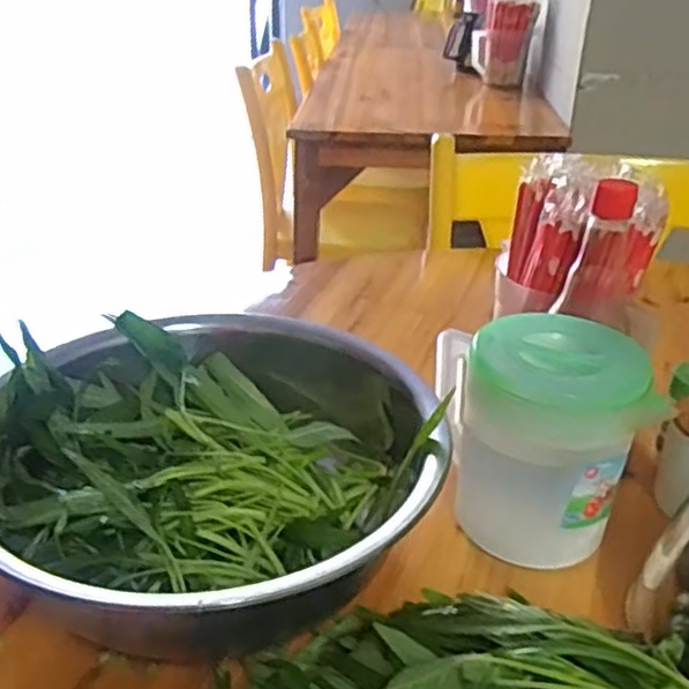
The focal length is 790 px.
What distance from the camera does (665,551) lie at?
47.8 centimetres

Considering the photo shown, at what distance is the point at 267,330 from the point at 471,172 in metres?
0.57

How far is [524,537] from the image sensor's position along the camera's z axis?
21.38 inches

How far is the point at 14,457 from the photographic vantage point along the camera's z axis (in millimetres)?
538

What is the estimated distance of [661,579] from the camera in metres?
0.48

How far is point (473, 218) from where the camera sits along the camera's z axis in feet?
3.68

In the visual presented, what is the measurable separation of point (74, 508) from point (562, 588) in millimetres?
326

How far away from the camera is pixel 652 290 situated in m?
0.96

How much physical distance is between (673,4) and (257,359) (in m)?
1.21

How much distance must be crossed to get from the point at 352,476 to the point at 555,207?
25.0cm

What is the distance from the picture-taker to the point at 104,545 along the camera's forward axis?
483mm

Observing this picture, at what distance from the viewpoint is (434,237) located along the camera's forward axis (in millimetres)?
1123

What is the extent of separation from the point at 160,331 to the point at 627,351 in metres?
0.34

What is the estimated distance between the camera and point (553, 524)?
52.9 cm

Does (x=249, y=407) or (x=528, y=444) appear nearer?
(x=528, y=444)

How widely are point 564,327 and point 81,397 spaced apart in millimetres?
354

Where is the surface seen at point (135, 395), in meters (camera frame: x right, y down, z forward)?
(-0.162, 0.040, 0.590)

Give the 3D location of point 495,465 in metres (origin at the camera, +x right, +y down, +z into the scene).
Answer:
(0.099, 0.082, 0.541)

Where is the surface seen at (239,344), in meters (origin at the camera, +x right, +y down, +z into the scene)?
(-0.088, 0.001, 0.638)
